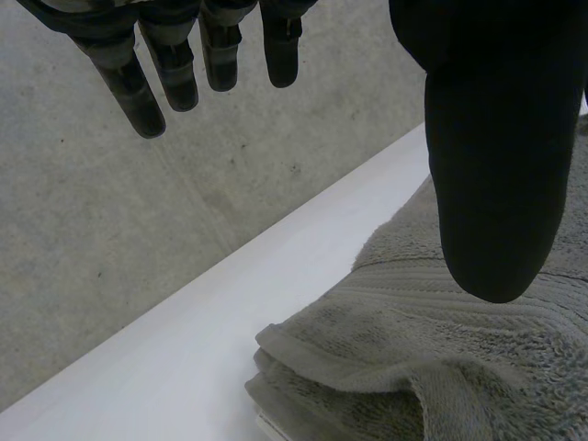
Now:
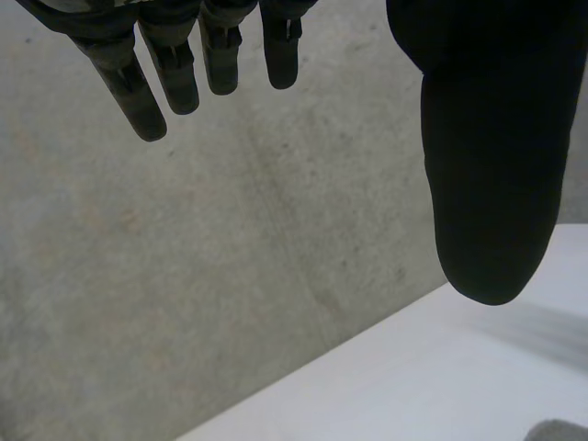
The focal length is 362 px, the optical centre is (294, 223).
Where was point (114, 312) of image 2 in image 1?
out of view
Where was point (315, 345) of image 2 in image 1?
[212, 251]
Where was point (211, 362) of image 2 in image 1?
[91, 281]
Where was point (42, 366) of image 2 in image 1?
out of view
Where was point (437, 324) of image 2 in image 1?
[332, 205]
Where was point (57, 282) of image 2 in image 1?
out of view
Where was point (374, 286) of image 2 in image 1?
[268, 183]
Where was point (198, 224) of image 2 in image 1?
[48, 125]
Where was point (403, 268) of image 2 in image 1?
[298, 164]
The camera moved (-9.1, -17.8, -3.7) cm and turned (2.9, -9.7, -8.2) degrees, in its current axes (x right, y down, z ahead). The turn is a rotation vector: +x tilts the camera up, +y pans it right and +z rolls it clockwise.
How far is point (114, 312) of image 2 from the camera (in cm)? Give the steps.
Same point in image 1: out of view, so can't triangulate
Estimated depth ≈ 63.8 cm
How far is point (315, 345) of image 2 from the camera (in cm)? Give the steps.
Same point in image 1: (212, 251)
Lens distortion: small
Corrected for the turn = (212, 251) rotated by (-2.9, 9.7, 8.2) degrees = (270, 261)
Shift in y = 261 - 345 = -84 px
Pixels from centre = 261 - 223 = 38 px
Depth = (focal length * move down - pixels from centre * move ahead) / shift = (362 * (-17.8) - 38 * (-3.7)) / (-84) = (-6443.6 - (-140.6)) / (-84) = -6303 / (-84) = 75.0 cm
